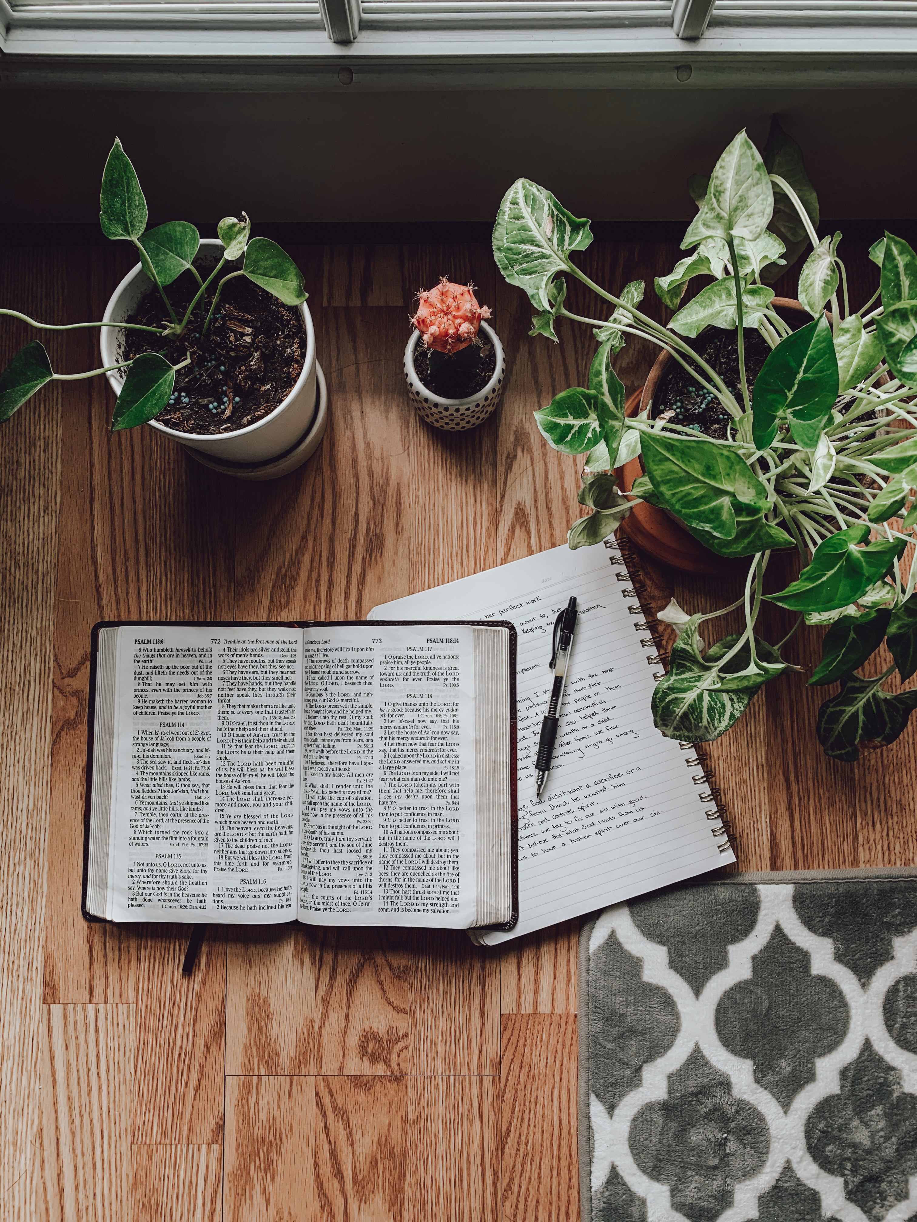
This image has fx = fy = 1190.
(1) What is the distance between the camera and the ballpoint pen?
Solution: The depth is 84 centimetres.
(2) Depth to the terracotta pot at (662,522), please.
Solution: I'd say 78 centimetres.
(3) How far is the white ceramic pot at (242,439) from where the picture was taken?
Solution: I'd estimate 75 centimetres.
(4) From this vantage point, how far off is the surface at (722,1046)?
Solution: Close to 83 centimetres.
(5) Please give distance of the ballpoint pen at (555,697) from the white saucer at (287,456).
Solution: Best guess: 25 centimetres.
